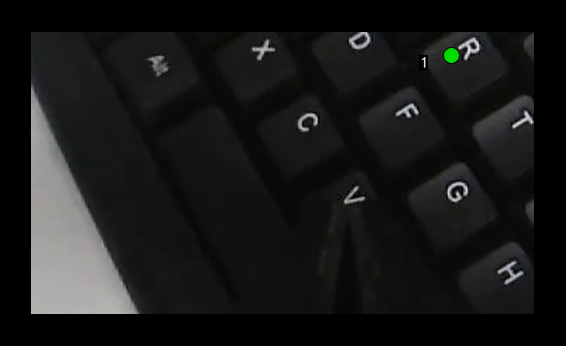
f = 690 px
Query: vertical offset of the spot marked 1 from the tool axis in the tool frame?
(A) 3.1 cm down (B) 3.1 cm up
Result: (B) 3.1 cm up
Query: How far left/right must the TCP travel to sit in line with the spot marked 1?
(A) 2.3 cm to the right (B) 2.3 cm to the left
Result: (A) 2.3 cm to the right
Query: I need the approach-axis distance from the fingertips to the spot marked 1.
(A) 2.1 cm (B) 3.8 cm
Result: (B) 3.8 cm
